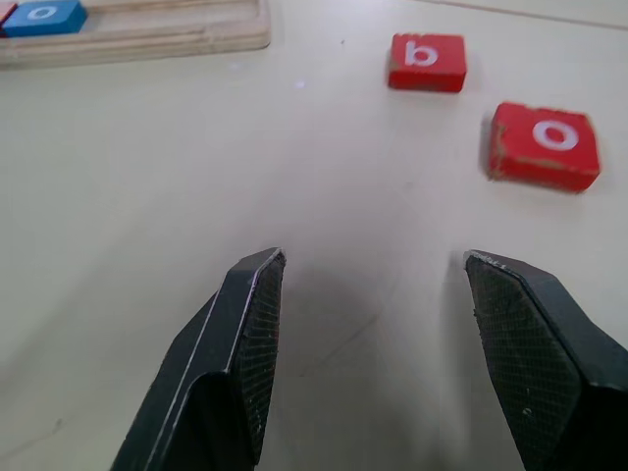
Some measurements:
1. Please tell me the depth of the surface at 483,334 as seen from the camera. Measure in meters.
roughly 0.094 m
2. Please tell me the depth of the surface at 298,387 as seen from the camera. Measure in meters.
roughly 0.091 m
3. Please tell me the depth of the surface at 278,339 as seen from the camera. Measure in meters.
roughly 0.097 m
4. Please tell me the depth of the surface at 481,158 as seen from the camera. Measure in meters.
roughly 0.136 m
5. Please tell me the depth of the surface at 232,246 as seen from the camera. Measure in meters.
roughly 0.115 m
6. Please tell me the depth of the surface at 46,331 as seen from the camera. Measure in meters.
roughly 0.101 m
